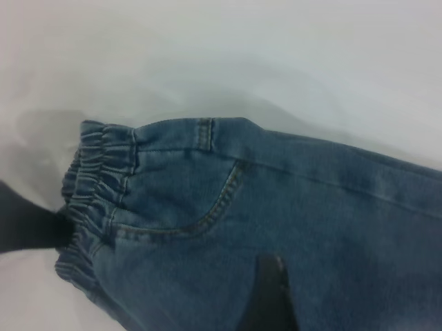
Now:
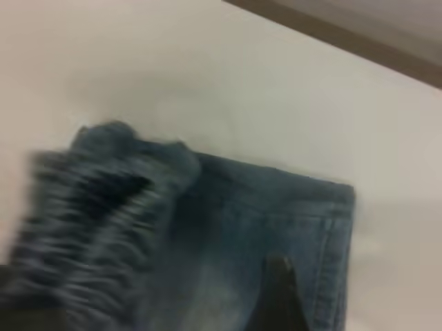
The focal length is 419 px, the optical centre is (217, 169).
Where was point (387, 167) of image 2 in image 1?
out of view
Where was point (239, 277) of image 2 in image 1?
out of view
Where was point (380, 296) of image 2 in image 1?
out of view
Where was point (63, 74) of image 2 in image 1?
[230, 61]
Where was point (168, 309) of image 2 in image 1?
out of view
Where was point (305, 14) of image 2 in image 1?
out of view
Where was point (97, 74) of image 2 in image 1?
[277, 63]
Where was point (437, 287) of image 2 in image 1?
out of view
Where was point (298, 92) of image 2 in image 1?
out of view
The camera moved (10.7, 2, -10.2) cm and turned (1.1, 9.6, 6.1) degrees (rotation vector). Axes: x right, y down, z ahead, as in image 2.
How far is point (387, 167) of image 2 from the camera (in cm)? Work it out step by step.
Same point in image 1: out of view, so can't triangulate
Depth ≈ 37.0 cm
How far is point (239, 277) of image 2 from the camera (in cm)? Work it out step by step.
Same point in image 1: out of view, so can't triangulate
Depth ≈ 37.3 cm
